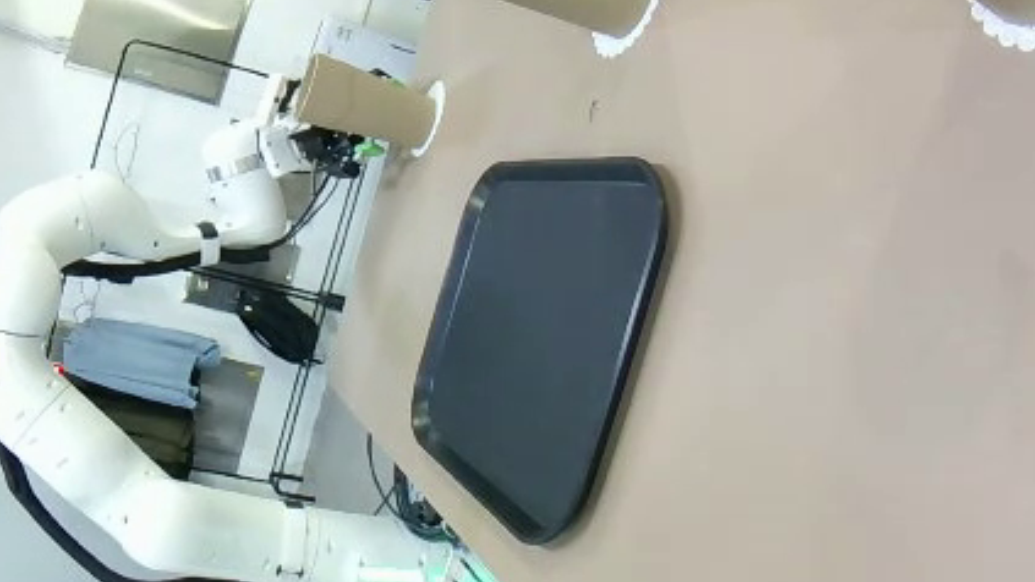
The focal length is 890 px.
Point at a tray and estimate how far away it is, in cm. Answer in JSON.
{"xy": [559, 343], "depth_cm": 61.7}
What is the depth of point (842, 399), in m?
0.362
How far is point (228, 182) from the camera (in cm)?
122.6
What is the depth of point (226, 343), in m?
4.456
